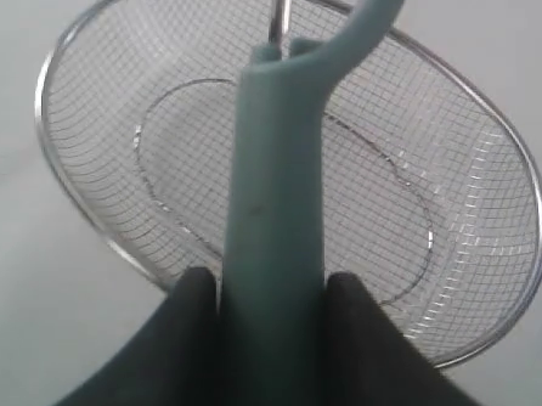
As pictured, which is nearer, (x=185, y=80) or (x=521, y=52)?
(x=185, y=80)

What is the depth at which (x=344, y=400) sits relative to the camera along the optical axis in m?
0.093

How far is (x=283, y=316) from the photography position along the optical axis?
10.3 cm

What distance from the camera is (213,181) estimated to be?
39.6cm

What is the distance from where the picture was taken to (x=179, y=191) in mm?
389

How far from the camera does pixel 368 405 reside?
7.7cm

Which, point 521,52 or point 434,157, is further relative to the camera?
point 521,52

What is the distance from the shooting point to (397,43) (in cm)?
38.2

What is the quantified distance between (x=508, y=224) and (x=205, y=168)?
19.2 cm

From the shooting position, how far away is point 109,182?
0.372 meters

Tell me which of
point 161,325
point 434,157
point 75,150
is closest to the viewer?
point 161,325

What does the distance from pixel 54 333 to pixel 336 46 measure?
0.289 metres

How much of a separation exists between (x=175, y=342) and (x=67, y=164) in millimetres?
272

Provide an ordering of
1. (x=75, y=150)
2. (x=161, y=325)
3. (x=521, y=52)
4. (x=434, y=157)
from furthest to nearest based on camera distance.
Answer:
(x=521, y=52)
(x=434, y=157)
(x=75, y=150)
(x=161, y=325)

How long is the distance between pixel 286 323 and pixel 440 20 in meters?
0.431

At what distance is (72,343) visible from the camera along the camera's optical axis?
0.350 metres

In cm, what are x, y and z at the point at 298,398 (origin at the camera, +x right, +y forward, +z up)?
(0.4, 10.1, -3.2)

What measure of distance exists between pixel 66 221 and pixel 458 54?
316 mm

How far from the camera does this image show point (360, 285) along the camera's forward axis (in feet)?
0.364

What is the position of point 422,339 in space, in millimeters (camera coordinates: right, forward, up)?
(81, 330, -73)

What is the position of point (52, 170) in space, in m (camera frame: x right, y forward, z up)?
(-0.116, 0.319, 0.017)

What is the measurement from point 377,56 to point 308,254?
313 mm

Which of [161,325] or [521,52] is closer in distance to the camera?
[161,325]
